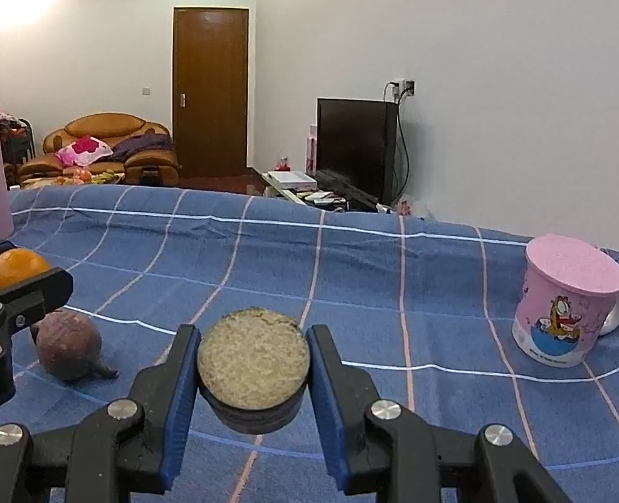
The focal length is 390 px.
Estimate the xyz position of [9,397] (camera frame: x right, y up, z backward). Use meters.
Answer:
(-0.093, -0.049, -0.088)

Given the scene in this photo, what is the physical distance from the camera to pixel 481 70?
116.1cm

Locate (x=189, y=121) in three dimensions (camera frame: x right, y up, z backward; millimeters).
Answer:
(-1361, 1507, -4110)

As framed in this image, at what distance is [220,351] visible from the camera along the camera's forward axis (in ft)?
0.348

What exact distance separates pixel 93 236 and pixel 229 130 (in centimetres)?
419.9

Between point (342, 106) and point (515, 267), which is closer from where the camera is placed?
point (515, 267)

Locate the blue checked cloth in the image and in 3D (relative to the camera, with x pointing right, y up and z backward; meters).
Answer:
[460,395], at (0.108, -0.100, -0.242)

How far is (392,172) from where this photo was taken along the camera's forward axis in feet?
5.263

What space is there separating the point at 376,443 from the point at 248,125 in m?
4.657

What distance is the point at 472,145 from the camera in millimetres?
1281

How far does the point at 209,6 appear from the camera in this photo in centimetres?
370.1

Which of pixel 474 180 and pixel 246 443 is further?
pixel 474 180

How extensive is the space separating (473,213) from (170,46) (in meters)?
3.873

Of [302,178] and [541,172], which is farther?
[302,178]

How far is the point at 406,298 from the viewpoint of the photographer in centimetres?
37.2

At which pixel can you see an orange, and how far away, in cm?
(15,267), 13.8 cm

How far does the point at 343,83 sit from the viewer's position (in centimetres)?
217.7

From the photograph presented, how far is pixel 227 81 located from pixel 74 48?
73.49 inches

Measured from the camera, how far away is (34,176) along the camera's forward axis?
2786mm
